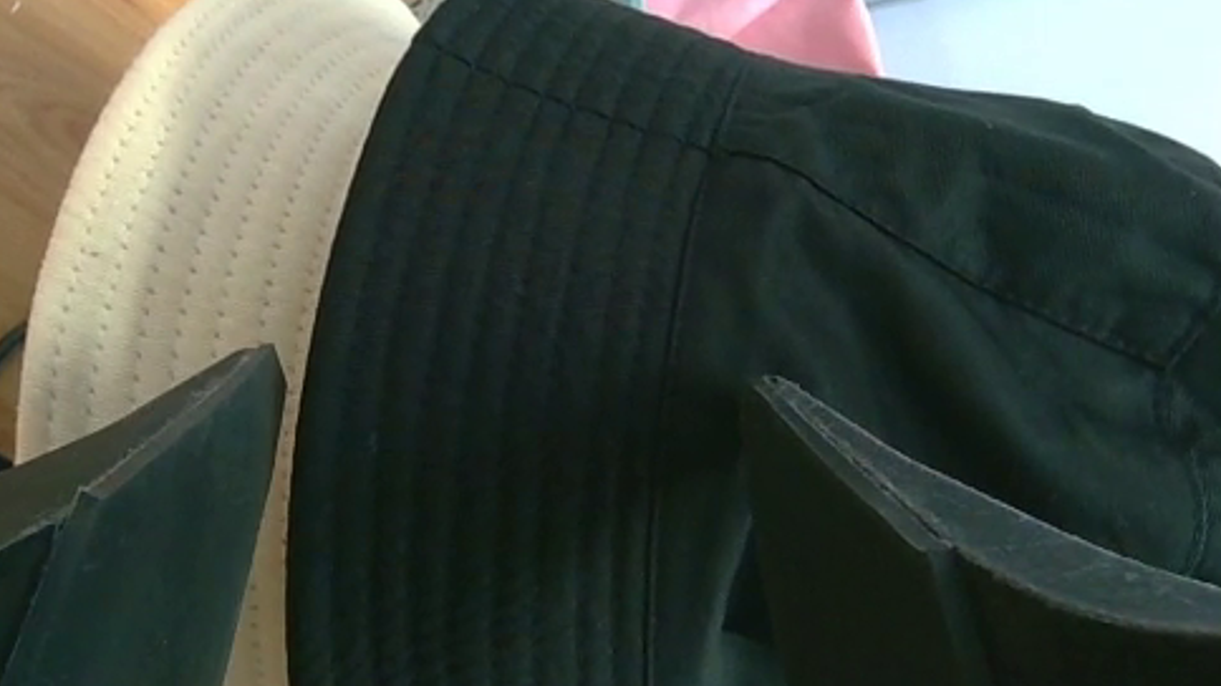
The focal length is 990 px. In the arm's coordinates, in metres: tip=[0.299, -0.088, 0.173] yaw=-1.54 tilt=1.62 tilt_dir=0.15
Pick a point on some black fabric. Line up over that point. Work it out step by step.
Black fabric: at (616, 218)
Where the gripper would land: (507, 380)
Offset right in the picture ~ -0.007 m, ignoring height (the point only appears right of the landing spot because of the viewpoint)
Offset up in the picture ~ 0.021 m
Picture right, in the arm's axes = (cos(yaw), sin(yaw)) = (cos(-1.54), sin(-1.54)) = (0.031, -1.000)
Picture up, in the arm's axes = (-sin(yaw), cos(yaw)) = (1.000, 0.031)
Move = offset right * picture right + offset up * picture up = -0.007 * (0.031, -1.000) + 0.021 * (1.000, 0.031) = (0.021, 0.008) m
Goal = tip + move = (0.299, -0.088) + (0.021, 0.008) = (0.320, -0.080) m
Length of the move = sqrt(0.021**2 + 0.008**2) = 0.022 m
Lined up already (within 0.02 m)? 0.022 >= 0.02, so no
